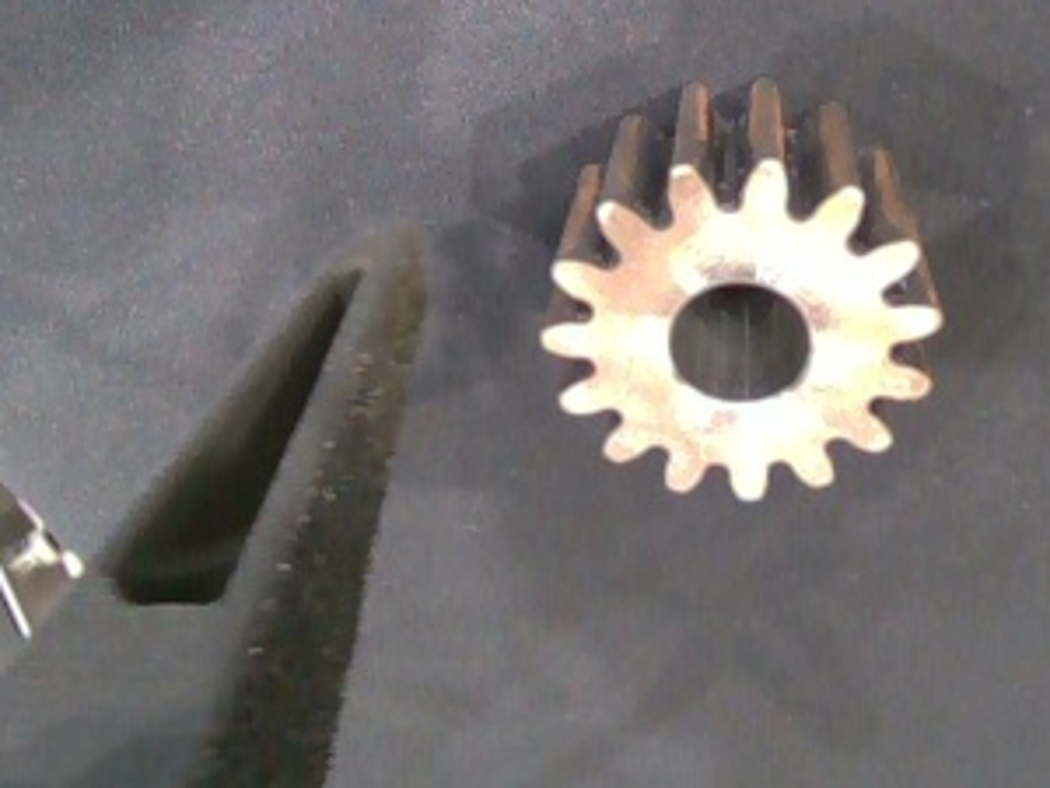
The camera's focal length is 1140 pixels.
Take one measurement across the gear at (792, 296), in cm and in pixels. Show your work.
True size ≈ 3.8 cm
Opposite edges: (558, 260), (939, 320)
Apparent size = √((939 − 558)² + (320 − 260)²) = 386 px
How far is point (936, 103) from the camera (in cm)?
13.0
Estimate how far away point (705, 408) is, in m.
0.12
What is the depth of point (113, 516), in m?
0.17
